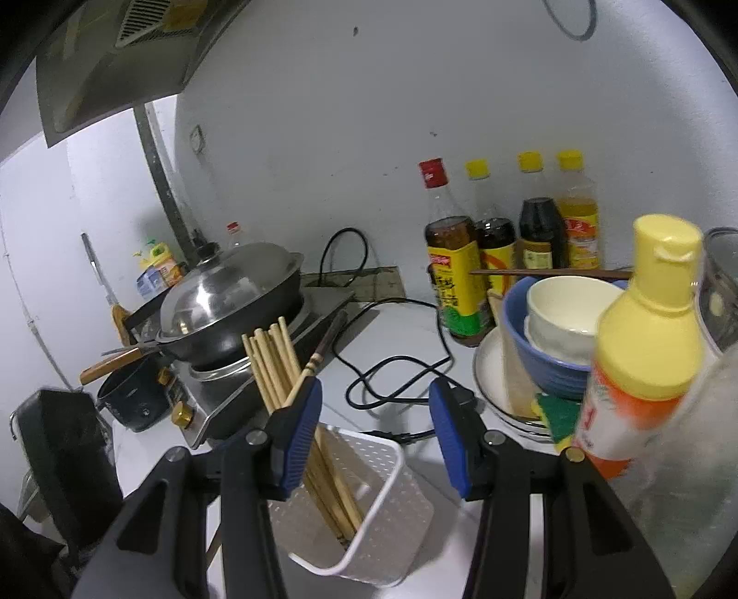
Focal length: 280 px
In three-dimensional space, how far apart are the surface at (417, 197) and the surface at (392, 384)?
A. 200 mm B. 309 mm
B.
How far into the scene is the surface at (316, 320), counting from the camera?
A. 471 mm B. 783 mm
A.
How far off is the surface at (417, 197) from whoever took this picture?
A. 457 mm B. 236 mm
A.
